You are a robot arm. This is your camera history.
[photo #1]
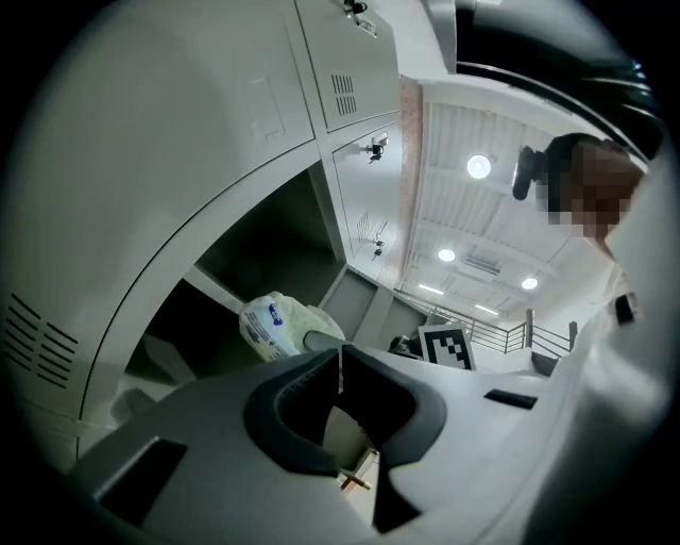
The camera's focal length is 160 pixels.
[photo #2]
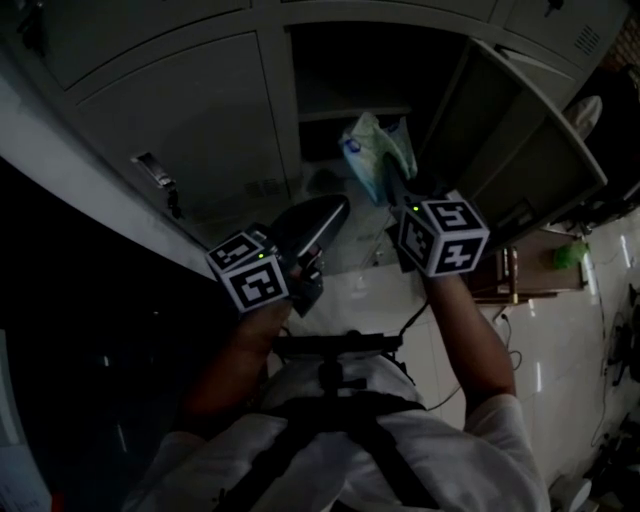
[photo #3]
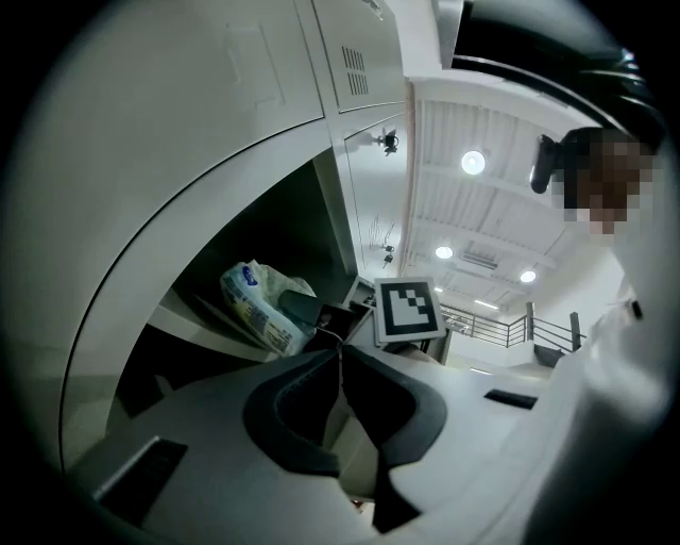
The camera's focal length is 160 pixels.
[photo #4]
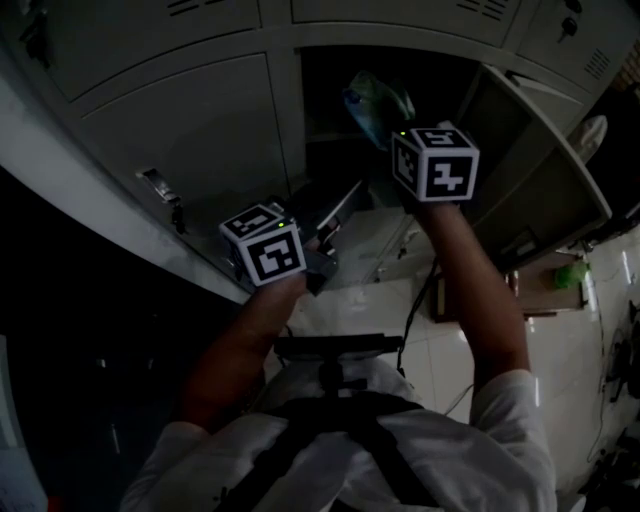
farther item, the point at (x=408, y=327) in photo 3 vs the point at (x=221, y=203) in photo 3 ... the point at (x=408, y=327) in photo 3
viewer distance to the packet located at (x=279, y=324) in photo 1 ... 16.6 centimetres
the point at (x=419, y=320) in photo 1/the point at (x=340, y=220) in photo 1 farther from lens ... the point at (x=419, y=320) in photo 1
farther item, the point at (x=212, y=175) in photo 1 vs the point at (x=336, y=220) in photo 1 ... the point at (x=336, y=220) in photo 1
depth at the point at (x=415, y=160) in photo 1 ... 266.4 centimetres
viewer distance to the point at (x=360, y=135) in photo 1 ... 26.4 centimetres
